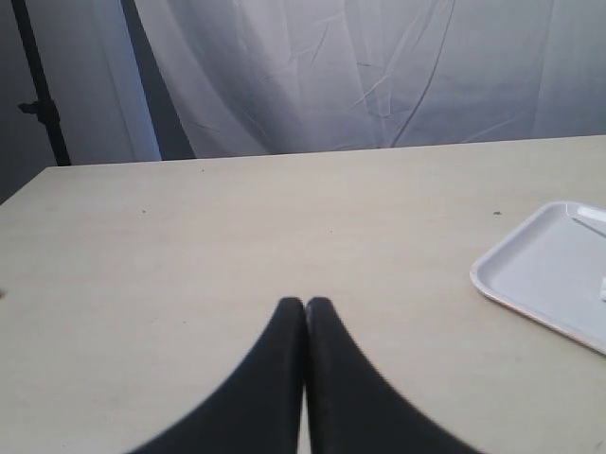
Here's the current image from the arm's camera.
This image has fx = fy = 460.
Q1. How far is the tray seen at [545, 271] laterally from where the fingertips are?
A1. right: 8.3in

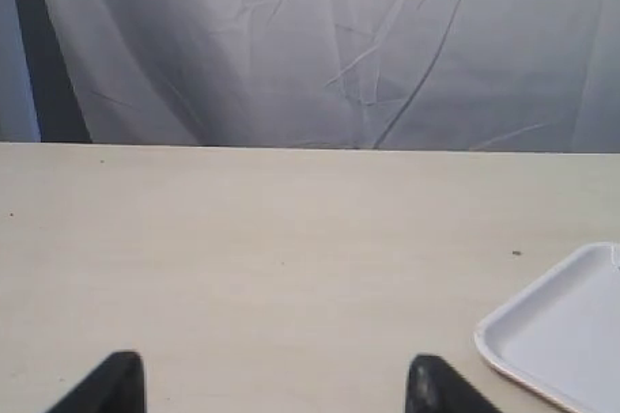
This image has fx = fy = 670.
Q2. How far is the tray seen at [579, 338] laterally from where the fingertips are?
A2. right: 7.5in

